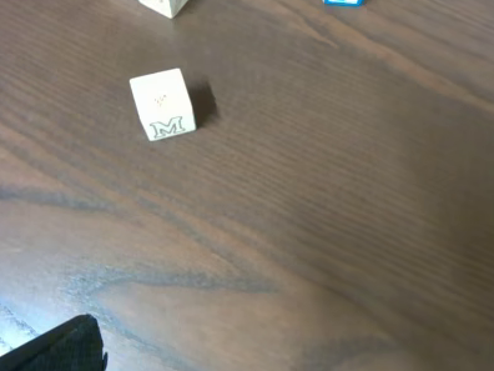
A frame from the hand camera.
Input: How wide is the block at pixel (160, 91), for grasping purposes?
1: 0.020 m
2: 0.013 m
3: 0.046 m
4: 0.030 m
Output: 4
Input: Camera-to-block at pixel (160, 91) range?
1: 0.238 m
2: 0.334 m
Output: 1
